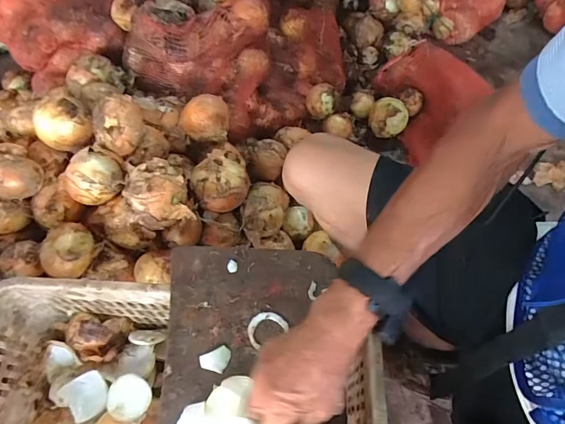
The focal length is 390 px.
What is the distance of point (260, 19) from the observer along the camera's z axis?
812 millimetres

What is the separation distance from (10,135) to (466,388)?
0.838 metres

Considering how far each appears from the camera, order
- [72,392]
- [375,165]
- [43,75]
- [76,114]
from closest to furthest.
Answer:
[375,165]
[72,392]
[76,114]
[43,75]

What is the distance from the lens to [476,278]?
44.1 centimetres

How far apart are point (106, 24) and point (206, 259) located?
0.575 meters

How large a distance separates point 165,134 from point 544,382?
0.688 m

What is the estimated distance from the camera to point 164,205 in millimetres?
592

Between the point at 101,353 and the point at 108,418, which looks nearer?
the point at 108,418

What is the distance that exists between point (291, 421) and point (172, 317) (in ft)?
0.668

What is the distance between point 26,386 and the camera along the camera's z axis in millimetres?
573

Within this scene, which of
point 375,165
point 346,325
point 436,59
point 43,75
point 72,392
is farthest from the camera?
point 436,59

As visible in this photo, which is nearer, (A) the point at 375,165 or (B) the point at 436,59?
(A) the point at 375,165

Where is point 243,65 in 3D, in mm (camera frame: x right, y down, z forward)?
(-83, -314, 827)

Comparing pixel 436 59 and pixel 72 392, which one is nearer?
pixel 72 392

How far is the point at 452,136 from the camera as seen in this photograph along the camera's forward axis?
1.090 feet

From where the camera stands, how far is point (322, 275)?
49.7 cm

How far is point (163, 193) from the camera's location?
589mm

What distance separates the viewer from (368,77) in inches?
41.32

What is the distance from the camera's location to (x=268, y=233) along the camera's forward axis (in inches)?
28.99

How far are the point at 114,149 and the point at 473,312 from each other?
0.576 meters

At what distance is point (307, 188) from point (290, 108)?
0.438 m

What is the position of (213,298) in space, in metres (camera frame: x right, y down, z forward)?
(-0.087, 0.109, 0.485)

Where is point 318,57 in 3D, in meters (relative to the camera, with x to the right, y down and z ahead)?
(0.083, -0.362, 0.905)
